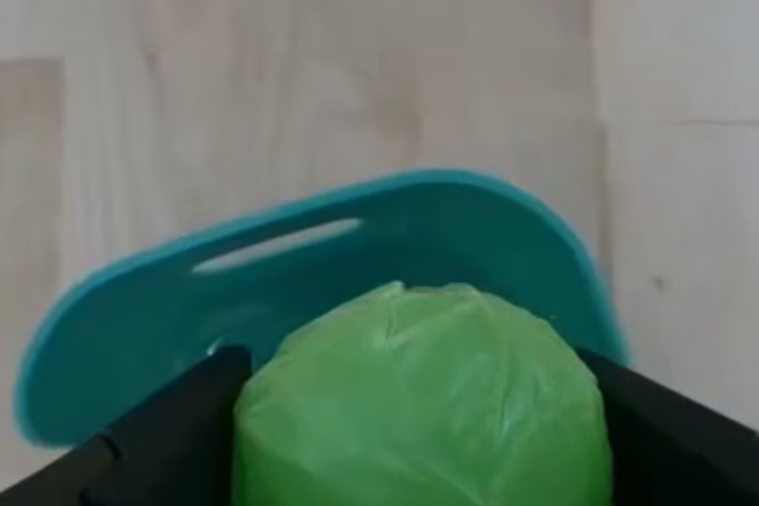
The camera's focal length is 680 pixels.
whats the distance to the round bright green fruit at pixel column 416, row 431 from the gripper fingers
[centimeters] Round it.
4
